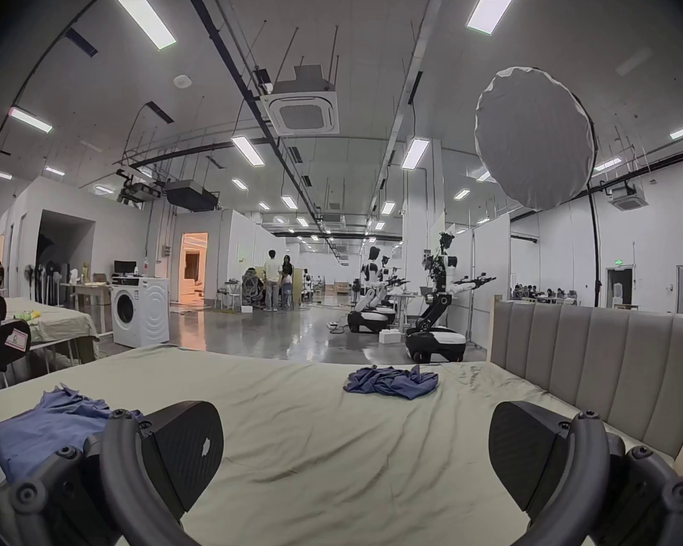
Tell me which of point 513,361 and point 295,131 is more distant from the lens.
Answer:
Point 295,131.
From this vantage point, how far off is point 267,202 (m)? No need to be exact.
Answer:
Around 8.3 metres.
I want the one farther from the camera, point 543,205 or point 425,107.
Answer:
Point 425,107.
